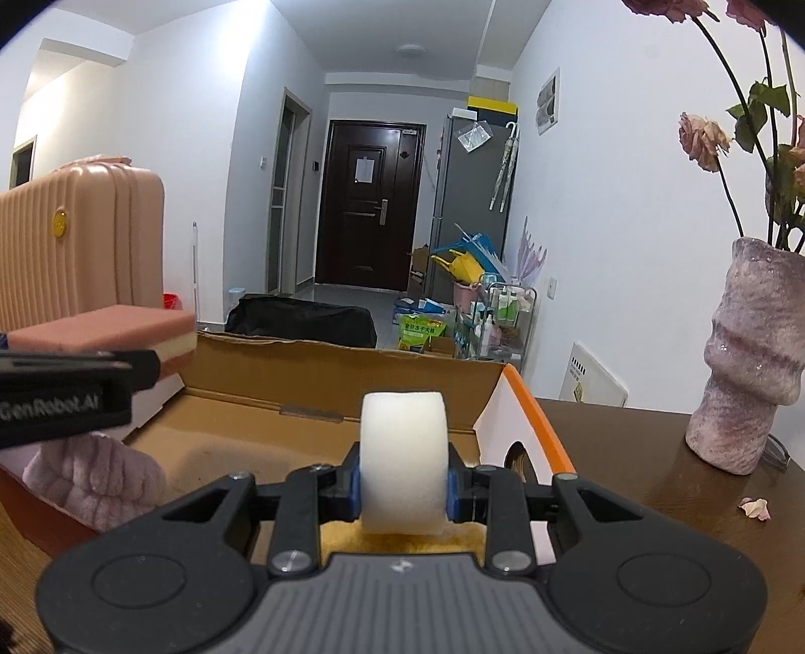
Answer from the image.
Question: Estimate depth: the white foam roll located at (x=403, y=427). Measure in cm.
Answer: ~12 centimetres

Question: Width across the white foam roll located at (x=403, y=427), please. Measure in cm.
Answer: ~3 centimetres

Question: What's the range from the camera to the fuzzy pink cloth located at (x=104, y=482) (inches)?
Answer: ~5 inches

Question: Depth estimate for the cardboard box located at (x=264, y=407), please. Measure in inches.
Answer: ~13 inches

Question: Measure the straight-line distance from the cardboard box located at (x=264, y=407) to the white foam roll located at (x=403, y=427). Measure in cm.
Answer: ~24 centimetres

